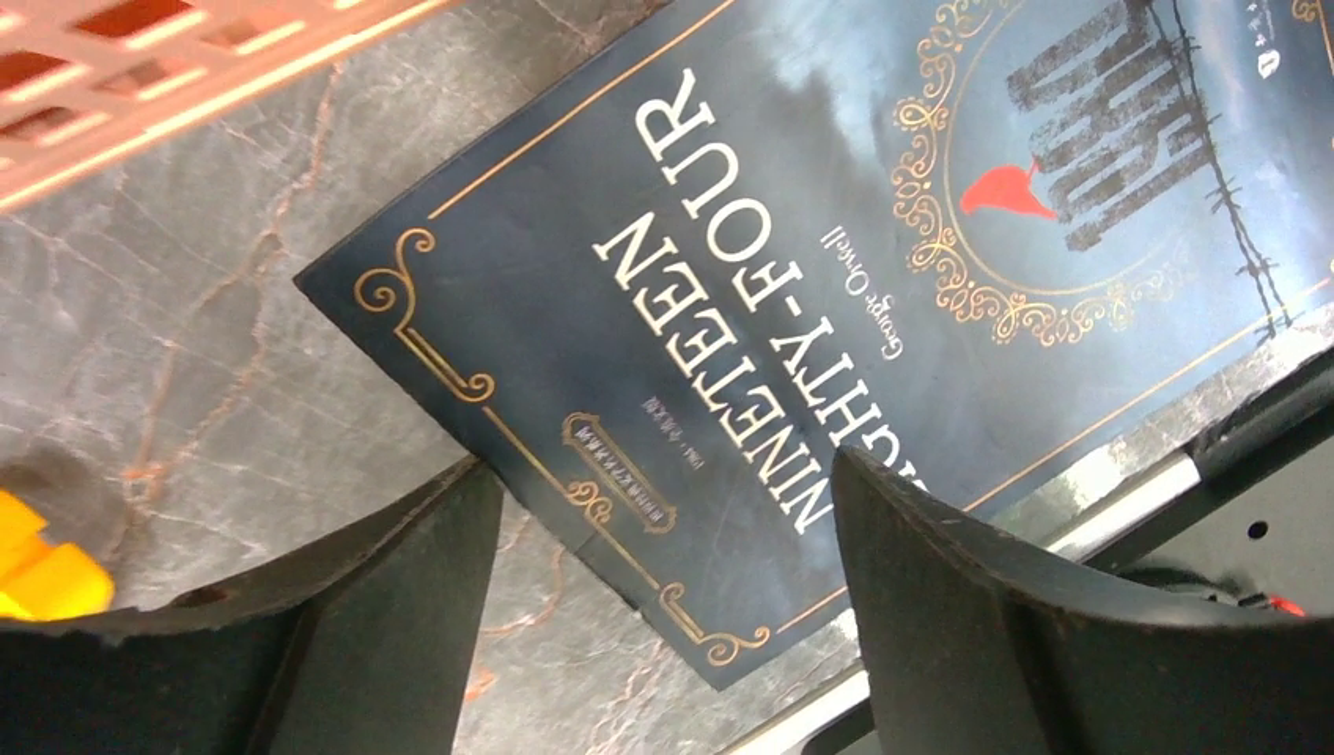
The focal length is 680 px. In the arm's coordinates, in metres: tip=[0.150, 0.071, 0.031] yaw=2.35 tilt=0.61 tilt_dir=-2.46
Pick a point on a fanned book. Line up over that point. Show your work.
Fanned book: pixel (910, 228)
Where the gripper would land: (663, 426)
Error right in the image ≈ 0.059 m
Error up in the image ≈ 0.048 m
Image right, in the arm's axes = (cos(yaw), sin(yaw)) = (cos(2.35), sin(2.35)) = (-0.703, 0.711)
Image up, in the arm's axes = (-sin(yaw), cos(yaw)) = (-0.711, -0.703)
Move = error right × image right + error up × image up = 0.059 × (-0.703, 0.711) + 0.048 × (-0.711, -0.703) = (-0.076, 0.008) m
Target = tip + move = (0.150, 0.071) + (-0.076, 0.008) = (0.074, 0.079) m
Distance to move = √((-0.076)² + 0.008²) = 0.076 m
Lined up to begin with (within 0.02 m)? 0.076 ≥ 0.02, so no
